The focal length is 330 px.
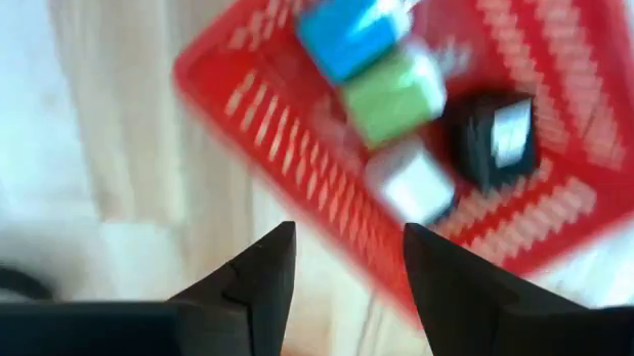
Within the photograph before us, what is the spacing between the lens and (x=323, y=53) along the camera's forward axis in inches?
4.58

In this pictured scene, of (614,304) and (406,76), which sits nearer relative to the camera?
(406,76)

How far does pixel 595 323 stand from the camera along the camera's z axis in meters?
0.040

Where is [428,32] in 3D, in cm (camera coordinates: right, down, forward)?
(4.9, -6.4, 14.4)

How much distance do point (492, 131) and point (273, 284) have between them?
4.20 inches

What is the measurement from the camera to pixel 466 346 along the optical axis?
0.225 ft

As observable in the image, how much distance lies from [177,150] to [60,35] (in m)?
0.064

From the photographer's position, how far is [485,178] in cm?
14.2

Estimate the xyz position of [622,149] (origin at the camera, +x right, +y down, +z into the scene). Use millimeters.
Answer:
(122, -11, 131)

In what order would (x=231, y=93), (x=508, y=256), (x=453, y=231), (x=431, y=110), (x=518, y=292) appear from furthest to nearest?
(x=453, y=231) → (x=508, y=256) → (x=431, y=110) → (x=231, y=93) → (x=518, y=292)

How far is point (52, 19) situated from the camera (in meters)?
0.132

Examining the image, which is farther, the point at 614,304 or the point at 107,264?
the point at 614,304

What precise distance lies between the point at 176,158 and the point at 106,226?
5.8 cm

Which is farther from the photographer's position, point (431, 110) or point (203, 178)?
point (203, 178)

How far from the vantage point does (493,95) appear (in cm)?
14.2

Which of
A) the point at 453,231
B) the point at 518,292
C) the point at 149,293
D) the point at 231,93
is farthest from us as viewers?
the point at 149,293

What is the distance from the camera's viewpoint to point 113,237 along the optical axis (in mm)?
180

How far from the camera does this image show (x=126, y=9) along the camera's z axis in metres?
0.133

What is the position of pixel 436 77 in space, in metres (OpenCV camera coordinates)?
(0.045, -0.038, 0.123)

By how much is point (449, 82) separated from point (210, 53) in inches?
4.40

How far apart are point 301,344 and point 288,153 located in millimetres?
168

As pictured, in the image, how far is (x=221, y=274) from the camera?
0.069 m

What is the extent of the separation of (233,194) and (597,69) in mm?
161
